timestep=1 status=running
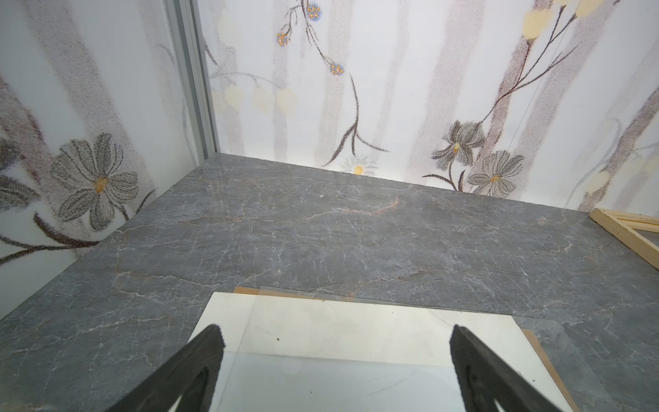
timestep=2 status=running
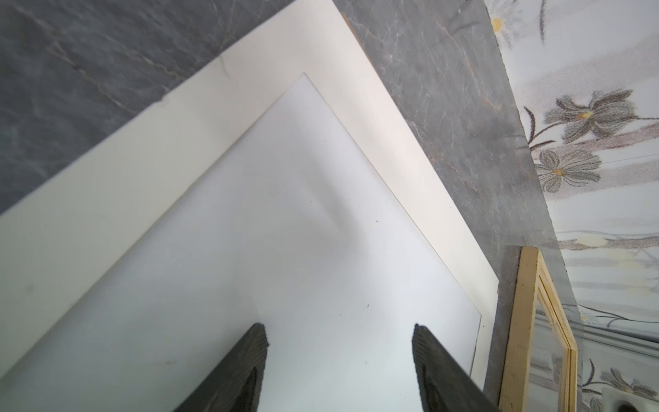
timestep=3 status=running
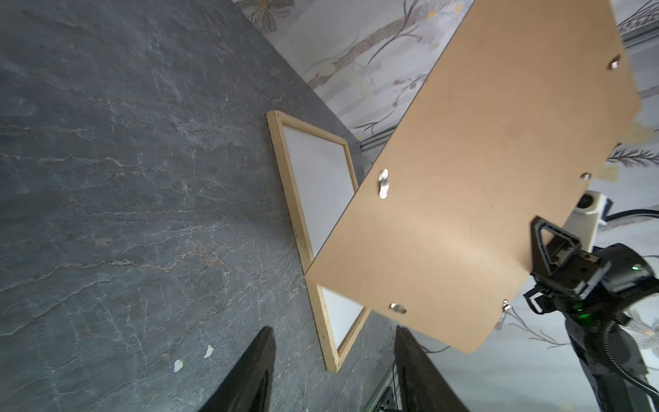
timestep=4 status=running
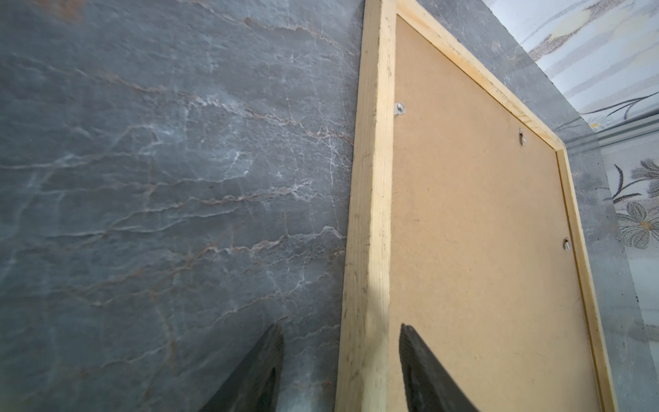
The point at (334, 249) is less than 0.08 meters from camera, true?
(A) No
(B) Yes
(A) No
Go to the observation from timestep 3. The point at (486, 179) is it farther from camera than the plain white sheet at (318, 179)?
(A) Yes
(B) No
(B) No
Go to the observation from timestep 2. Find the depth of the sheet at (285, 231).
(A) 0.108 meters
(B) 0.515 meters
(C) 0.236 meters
(A) 0.108 meters
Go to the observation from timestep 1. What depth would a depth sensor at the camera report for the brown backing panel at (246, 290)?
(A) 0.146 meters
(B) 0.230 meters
(B) 0.230 meters
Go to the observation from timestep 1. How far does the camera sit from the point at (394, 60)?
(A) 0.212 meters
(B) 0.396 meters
(B) 0.396 meters
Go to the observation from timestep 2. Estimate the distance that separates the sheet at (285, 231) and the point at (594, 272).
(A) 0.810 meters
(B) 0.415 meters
(A) 0.810 meters
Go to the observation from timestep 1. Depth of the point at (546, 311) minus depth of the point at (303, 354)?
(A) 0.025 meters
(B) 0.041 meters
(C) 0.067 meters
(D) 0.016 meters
(C) 0.067 meters
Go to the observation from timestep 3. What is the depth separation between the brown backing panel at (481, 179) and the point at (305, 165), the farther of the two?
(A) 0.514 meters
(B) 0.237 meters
(B) 0.237 meters
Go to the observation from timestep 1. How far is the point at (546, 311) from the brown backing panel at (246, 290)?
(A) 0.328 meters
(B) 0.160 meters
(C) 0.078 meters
(A) 0.328 meters
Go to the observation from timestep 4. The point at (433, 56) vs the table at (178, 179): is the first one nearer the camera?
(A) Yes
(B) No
(B) No
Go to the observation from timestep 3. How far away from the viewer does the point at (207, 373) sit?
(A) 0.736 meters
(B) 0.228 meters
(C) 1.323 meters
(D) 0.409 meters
(B) 0.228 meters
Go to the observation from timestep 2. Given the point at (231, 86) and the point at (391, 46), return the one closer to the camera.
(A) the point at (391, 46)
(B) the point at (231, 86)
(B) the point at (231, 86)
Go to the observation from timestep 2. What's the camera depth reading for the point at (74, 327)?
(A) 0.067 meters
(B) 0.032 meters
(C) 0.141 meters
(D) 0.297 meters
(A) 0.067 meters
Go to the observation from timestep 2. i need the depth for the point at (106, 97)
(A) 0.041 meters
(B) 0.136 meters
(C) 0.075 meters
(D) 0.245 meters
(C) 0.075 meters
